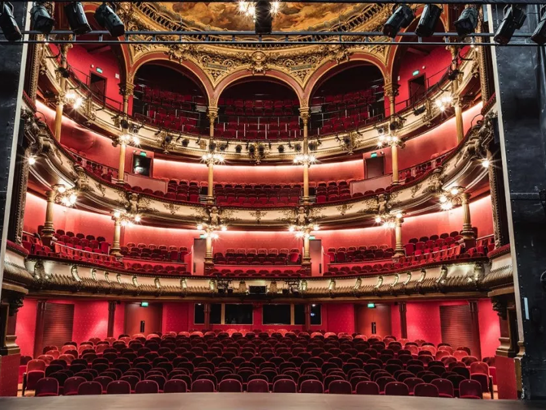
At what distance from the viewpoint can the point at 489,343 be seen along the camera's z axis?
13.4m

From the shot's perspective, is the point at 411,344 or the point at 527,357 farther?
the point at 411,344

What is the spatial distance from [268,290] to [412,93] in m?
12.1

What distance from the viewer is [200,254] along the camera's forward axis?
21711 mm

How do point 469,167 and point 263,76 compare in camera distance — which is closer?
point 469,167

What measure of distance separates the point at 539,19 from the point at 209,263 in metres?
16.4

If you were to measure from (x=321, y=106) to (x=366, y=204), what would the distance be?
7499 millimetres

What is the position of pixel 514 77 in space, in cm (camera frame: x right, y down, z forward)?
(411, -217, 765)

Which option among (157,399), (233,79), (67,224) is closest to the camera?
(157,399)

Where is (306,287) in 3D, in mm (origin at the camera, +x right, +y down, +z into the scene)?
(1406, 3459, 18579)

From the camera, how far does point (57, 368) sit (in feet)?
27.3

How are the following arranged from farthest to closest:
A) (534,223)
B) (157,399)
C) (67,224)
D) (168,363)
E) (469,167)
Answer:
(67,224) → (469,167) → (168,363) → (534,223) → (157,399)

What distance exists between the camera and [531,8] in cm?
753

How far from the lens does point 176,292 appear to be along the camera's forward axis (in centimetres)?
1750

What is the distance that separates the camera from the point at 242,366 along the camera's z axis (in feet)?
31.5

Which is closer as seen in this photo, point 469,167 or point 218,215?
point 469,167

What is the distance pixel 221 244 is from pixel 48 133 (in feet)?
41.3

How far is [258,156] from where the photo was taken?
2274 centimetres

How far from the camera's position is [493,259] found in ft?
32.3

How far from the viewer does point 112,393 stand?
6661 millimetres

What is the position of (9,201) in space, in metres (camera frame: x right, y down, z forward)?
(-4.35, -0.06, 7.12)

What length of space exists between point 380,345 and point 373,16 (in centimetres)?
1570

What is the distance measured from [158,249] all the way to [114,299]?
5.04 meters
